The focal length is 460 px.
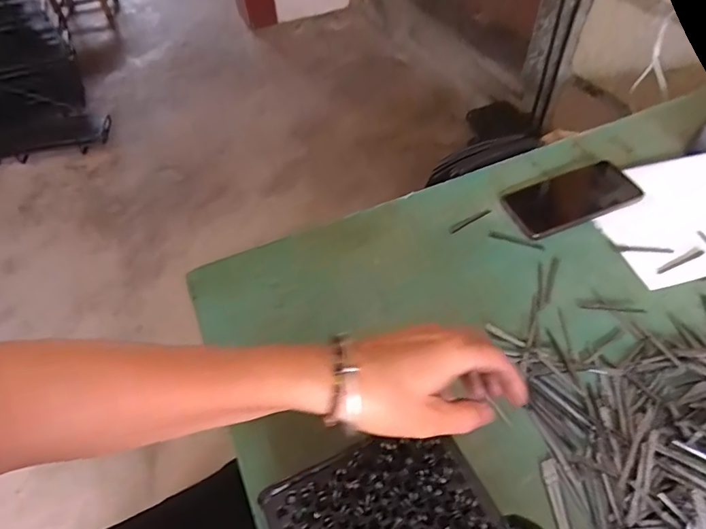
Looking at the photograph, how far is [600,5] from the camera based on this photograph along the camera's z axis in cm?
114.3

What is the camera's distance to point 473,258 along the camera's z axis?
53.6cm

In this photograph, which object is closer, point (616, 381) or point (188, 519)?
point (616, 381)

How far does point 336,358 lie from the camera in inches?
10.18

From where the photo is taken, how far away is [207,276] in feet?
1.720

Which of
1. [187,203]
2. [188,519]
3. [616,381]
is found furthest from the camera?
[187,203]

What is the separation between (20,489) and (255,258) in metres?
0.877

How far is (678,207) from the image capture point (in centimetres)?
57.0

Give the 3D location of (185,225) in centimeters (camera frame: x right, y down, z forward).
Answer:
(-56.0, -13.1, 152.9)

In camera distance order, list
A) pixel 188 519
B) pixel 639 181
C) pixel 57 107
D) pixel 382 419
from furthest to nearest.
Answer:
pixel 57 107 > pixel 639 181 > pixel 188 519 > pixel 382 419

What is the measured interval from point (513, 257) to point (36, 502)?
43.61 inches

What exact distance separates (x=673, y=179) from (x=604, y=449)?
15.58 inches

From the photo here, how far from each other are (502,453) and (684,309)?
26.5cm

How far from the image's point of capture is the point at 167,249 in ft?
4.921

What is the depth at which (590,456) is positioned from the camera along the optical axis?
38.9 centimetres

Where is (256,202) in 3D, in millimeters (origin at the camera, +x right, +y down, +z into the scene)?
(-328, -208, 1548)

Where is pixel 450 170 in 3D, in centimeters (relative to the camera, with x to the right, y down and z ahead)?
(13.4, -12.9, 62.6)

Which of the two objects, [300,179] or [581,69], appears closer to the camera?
[581,69]

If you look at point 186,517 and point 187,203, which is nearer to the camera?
point 186,517

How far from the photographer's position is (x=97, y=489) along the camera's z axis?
1031 mm

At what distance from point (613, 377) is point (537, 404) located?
0.266ft

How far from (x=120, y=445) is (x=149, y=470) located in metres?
0.919

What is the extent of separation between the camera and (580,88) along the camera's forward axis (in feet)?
4.158
